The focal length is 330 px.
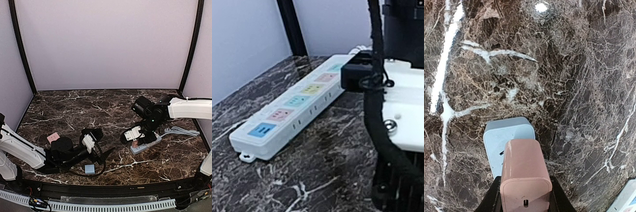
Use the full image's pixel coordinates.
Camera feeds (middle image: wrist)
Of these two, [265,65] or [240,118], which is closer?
[240,118]

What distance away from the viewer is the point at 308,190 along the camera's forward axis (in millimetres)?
378

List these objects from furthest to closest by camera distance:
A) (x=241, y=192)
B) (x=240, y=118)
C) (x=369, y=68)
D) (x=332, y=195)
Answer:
(x=240, y=118) > (x=241, y=192) > (x=332, y=195) > (x=369, y=68)

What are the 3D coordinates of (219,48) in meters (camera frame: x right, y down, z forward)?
(-0.225, -0.131, 0.728)

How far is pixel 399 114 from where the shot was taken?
0.142 metres

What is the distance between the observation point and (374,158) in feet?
1.309

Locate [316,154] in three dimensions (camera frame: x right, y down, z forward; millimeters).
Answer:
(-3, 64, 438)

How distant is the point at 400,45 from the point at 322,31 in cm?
68.0

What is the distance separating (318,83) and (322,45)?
1.085 feet

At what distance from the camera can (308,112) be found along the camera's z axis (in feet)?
1.663

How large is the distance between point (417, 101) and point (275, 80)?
59.8cm

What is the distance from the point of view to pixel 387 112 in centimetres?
14.4

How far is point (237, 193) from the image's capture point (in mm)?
406

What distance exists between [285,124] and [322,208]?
0.532 feet

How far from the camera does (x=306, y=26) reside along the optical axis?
877 mm

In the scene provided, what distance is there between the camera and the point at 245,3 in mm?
772

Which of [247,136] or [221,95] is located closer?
[247,136]
